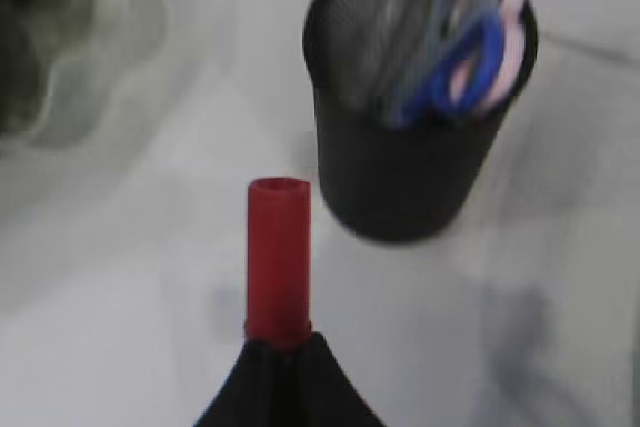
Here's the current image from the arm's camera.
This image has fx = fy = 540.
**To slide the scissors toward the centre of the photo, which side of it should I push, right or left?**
Right.

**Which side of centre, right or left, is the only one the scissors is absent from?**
Left.

